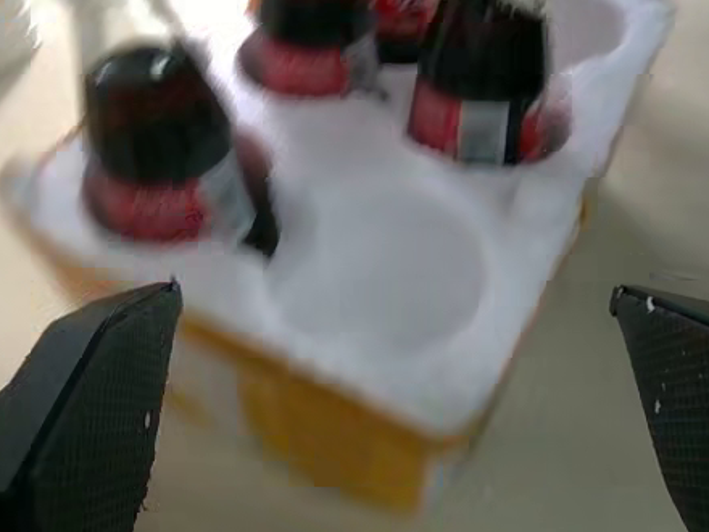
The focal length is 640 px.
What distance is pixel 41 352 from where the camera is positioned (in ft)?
0.23

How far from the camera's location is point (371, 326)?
0.592 ft

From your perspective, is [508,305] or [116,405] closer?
[116,405]

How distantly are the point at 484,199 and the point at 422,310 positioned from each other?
1.95 inches

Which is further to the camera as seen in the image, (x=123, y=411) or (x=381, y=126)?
(x=381, y=126)

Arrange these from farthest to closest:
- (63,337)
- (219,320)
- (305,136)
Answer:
(305,136) → (219,320) → (63,337)

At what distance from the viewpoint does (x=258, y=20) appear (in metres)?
0.24

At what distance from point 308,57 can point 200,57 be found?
59mm

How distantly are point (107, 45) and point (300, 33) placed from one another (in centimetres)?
8.5

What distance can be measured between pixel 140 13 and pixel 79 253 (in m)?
0.07

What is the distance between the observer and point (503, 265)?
0.20m

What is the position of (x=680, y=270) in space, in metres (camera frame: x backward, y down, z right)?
(-0.306, 0.002, 0.157)

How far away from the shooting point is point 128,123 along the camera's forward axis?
0.569 ft

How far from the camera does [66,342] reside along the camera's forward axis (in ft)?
0.24

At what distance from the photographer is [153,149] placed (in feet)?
0.58

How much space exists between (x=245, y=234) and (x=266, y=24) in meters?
0.09

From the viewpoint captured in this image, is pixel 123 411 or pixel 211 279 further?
pixel 211 279

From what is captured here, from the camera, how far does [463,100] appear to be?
0.21 metres

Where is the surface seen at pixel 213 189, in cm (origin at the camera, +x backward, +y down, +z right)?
(-19.0, -2.3, -4.3)

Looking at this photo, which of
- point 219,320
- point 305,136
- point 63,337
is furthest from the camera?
point 305,136

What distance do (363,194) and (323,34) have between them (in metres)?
0.06

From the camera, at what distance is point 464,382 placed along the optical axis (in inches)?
6.64

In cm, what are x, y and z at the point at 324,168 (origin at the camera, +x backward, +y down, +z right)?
(-22.2, -3.4, -1.1)
